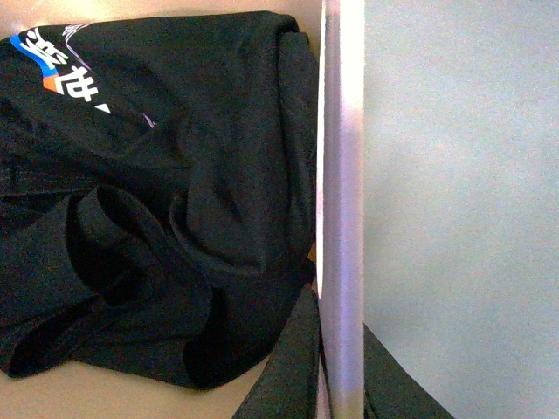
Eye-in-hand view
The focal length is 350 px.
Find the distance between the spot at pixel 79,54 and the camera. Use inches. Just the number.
10.3
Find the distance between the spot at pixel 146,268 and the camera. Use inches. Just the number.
9.8
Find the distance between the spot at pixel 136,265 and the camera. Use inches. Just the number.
9.9
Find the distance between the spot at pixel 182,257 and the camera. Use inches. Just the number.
9.2
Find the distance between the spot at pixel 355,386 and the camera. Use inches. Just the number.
2.7
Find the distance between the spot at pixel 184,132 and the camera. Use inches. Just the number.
9.5
